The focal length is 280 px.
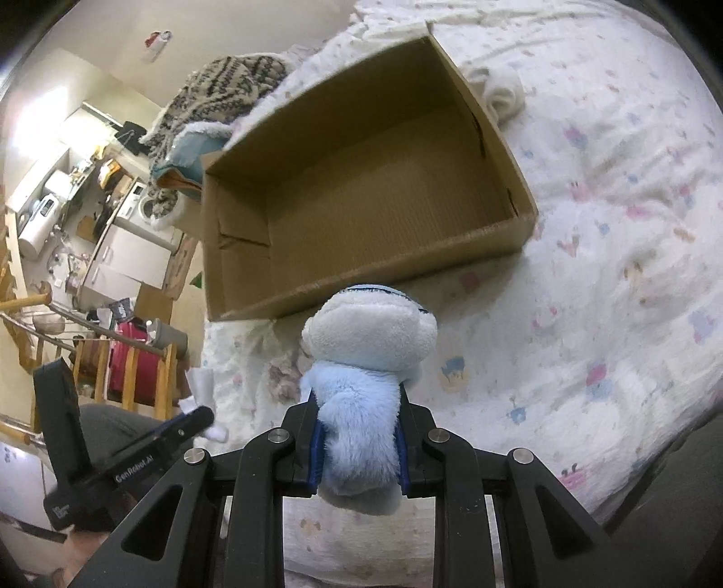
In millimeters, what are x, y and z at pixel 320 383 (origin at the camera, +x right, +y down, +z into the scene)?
(-14, 26, 102)

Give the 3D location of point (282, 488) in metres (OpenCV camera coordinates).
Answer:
(-0.022, 0.049, 0.065)

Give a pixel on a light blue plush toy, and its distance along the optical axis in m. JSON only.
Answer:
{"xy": [366, 362], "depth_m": 0.098}

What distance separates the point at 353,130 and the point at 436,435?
0.300 meters

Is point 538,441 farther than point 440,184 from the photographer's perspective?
No

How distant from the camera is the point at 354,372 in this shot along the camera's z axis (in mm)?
99

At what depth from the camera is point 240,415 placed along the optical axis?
0.311m

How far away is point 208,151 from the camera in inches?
21.78

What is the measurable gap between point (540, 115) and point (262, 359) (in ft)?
1.421

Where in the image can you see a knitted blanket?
(217, 86)

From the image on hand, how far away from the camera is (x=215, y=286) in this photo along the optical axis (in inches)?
10.19

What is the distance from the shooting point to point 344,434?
0.085 meters

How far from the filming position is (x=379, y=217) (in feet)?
0.885

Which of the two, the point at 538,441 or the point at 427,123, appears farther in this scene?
the point at 427,123

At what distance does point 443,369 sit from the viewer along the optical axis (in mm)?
200

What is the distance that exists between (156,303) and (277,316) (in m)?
2.183

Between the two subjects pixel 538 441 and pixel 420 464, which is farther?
pixel 538 441

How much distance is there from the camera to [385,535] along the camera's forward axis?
0.148 meters

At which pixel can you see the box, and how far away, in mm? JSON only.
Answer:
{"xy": [362, 181], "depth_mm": 280}

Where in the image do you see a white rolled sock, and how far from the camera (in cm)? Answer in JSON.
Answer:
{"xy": [502, 97], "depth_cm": 20.1}

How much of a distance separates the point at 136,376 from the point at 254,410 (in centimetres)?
161.2
